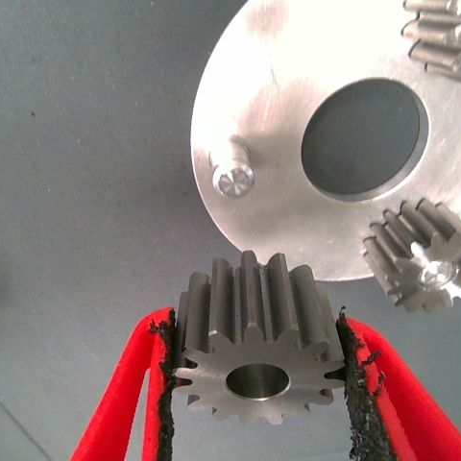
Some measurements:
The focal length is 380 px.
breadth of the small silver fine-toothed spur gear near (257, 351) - 1.5 in
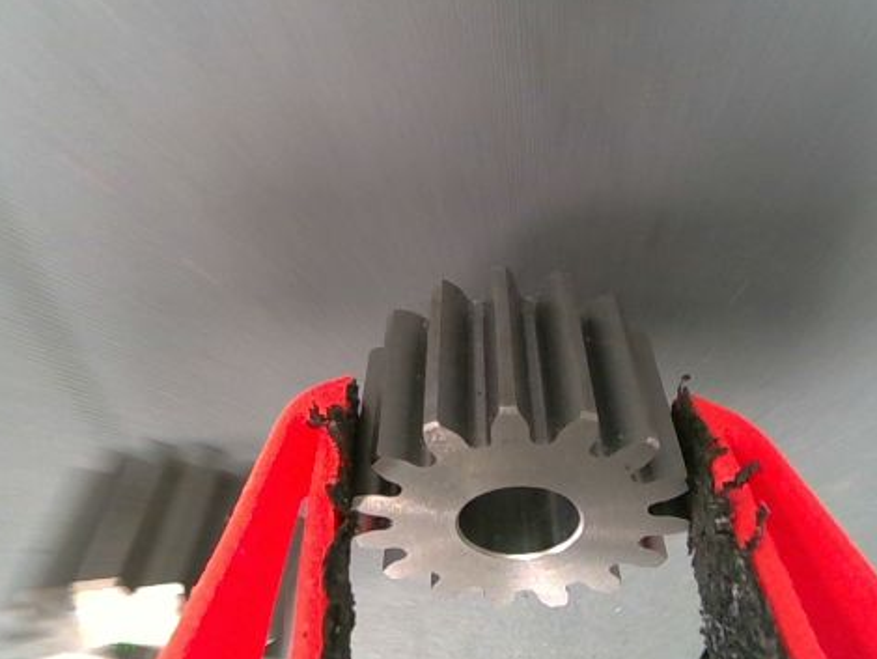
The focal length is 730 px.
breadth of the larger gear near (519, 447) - 1.5 in
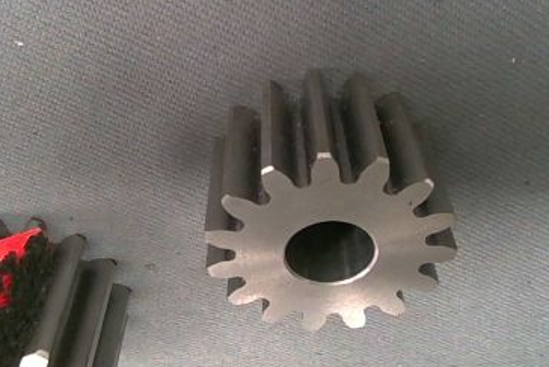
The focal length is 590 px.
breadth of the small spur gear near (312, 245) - 1.5 in
